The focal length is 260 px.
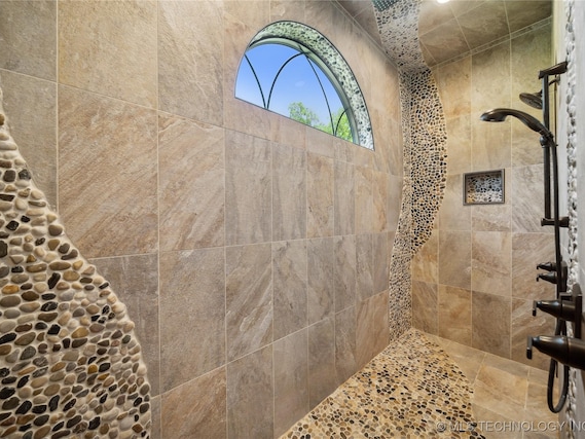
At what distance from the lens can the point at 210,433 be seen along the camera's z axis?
121cm

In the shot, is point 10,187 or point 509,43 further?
point 509,43

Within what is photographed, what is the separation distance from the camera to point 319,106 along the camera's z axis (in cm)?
202

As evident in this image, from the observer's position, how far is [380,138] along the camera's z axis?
2.46 meters

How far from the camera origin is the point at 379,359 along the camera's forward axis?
2.34 m

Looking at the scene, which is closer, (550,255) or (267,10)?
(267,10)

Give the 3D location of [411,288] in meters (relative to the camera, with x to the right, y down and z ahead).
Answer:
(1.37, 0.79, 2.94)

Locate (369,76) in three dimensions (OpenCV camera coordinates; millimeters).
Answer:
(702, -1296, 2333)

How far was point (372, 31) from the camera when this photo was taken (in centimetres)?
224

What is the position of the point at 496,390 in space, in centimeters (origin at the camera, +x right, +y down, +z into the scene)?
(152, 128, 191)

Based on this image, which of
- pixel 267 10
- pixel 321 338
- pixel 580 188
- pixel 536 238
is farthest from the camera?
pixel 536 238

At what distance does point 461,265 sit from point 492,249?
1.06ft

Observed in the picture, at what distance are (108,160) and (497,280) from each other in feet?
9.96

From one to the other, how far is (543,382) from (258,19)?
10.7 ft

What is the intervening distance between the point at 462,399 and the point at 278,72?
260cm

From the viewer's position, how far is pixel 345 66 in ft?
6.90

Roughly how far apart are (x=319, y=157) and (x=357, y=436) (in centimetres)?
176

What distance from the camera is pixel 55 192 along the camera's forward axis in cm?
85

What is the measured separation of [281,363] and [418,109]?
2889 mm

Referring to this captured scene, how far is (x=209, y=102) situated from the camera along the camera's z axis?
3.98 feet

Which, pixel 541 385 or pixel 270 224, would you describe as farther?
pixel 541 385

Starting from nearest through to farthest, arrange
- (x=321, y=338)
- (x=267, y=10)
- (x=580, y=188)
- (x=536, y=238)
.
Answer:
(x=580, y=188) → (x=267, y=10) → (x=321, y=338) → (x=536, y=238)

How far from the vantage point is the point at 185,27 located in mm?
1139
